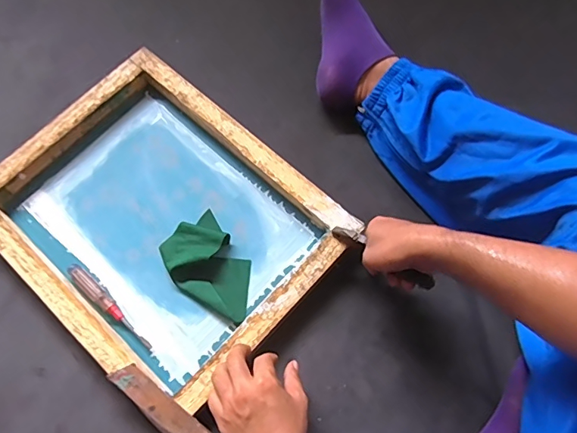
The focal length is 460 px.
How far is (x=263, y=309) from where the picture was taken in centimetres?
61.2

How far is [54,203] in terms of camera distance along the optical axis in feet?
2.305

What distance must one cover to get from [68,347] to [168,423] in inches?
7.63

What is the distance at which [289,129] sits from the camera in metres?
0.732

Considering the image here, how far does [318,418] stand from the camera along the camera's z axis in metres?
0.590

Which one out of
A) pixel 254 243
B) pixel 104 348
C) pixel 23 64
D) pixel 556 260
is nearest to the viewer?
pixel 556 260

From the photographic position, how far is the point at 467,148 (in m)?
0.590

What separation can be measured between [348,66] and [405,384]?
45.6 cm

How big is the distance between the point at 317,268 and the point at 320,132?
22.4 cm

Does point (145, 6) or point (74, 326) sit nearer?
point (74, 326)

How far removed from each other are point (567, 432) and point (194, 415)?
40.8 centimetres

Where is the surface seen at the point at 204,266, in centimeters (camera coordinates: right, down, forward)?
(-12.1, 7.2, 66.4)

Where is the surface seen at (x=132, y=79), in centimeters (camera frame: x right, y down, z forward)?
(-25.0, -21.8, 73.8)

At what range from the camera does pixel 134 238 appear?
691 millimetres

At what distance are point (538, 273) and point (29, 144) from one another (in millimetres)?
701

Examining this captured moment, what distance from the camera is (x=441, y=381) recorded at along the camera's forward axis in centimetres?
59.6

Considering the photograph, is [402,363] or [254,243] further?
[254,243]

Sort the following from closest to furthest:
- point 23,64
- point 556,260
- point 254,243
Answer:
point 556,260
point 254,243
point 23,64

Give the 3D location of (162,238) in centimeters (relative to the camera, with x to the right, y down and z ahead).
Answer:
(-19.0, 3.4, 69.0)

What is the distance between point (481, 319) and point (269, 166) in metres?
0.361

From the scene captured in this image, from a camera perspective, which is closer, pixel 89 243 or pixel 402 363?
pixel 402 363

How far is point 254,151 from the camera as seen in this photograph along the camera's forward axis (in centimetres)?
69.0

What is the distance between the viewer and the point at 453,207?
2.097 feet
